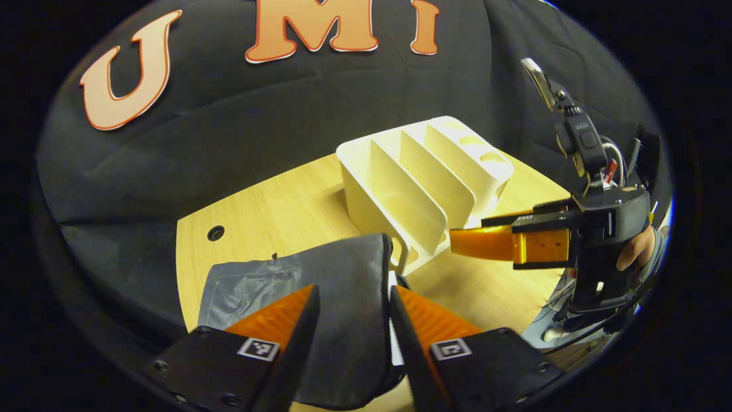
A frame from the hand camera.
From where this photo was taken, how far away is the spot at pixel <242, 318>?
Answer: 27.5 cm.
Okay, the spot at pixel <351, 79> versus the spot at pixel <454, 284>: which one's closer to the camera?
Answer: The spot at pixel <454, 284>.
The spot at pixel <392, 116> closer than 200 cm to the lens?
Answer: Yes.
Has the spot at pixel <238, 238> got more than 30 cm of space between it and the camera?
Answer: Yes.
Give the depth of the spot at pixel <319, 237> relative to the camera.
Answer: 45.4 cm.
